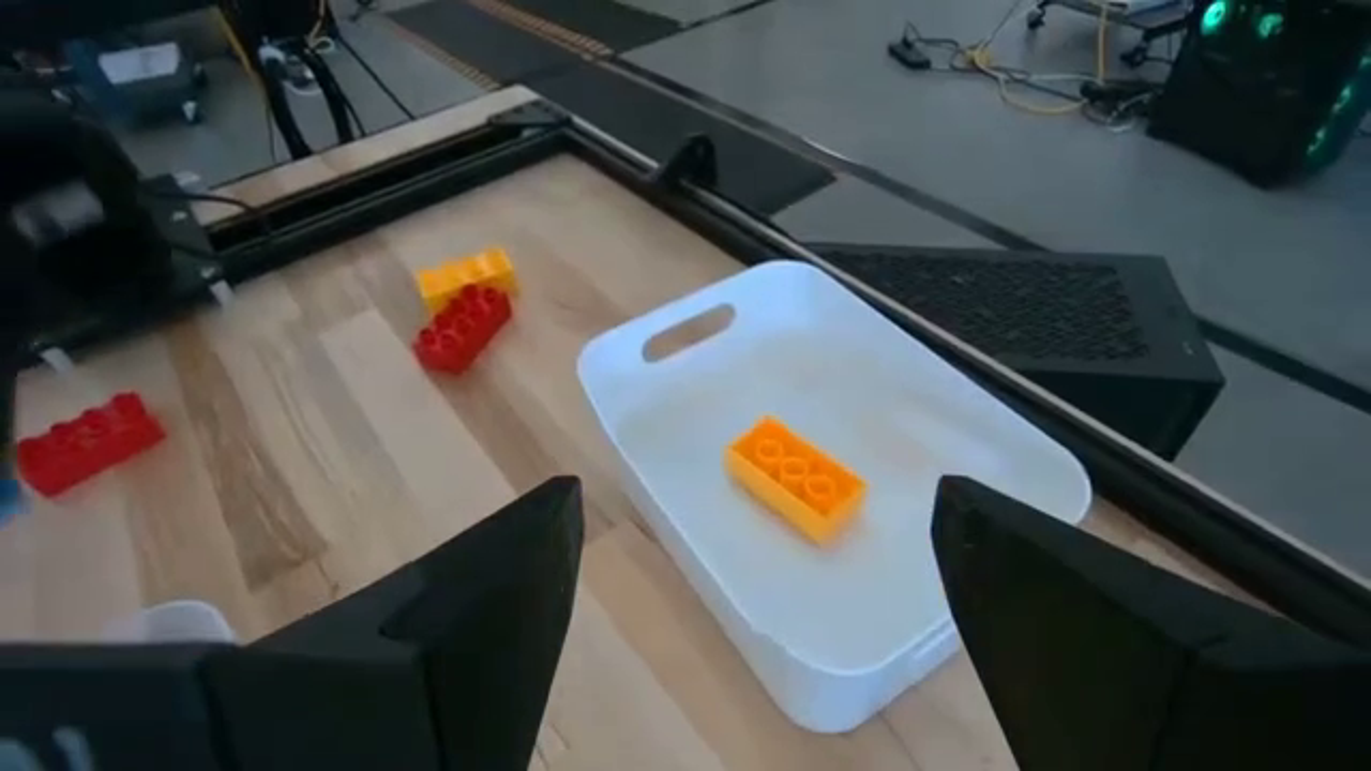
Question: Express, in the camera's frame, the shift needed to bring the yellow block at 483,268 to the location of the orange block at 802,482: left/right, up/down, forward/back. Answer in centimetres. No need to be exact.
Answer: right by 20 centimetres, down by 13 centimetres, back by 15 centimetres

Question: Compared with the yellow block at 483,268, is the red block at 88,442 further right or left in the photo?
Answer: left

Question: Toward which side of the frame must the white tray at 836,620 be moved to get to the red block at 88,442? Say left or right.
Answer: left

Question: width of the orange block at 802,482 less than 4.8 centimetres? Write 1 for yes and 0 for no.
Answer: 1

Question: Tell me: is the yellow block at 483,268 closer to or farther from the camera than the white tray at 836,620?
Answer: farther

